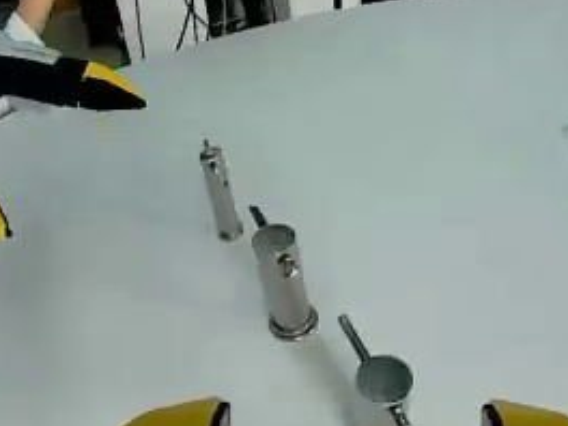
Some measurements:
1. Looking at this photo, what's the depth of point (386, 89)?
Approximately 435 mm.
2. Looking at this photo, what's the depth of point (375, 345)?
Approximately 223 mm.
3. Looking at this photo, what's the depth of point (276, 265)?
Approximately 196 mm.
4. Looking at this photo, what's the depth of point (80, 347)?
Approximately 243 mm.
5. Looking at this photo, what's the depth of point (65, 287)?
Approximately 282 mm.
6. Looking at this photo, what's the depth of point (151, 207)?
Approximately 336 mm.
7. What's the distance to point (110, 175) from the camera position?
Approximately 380 mm.
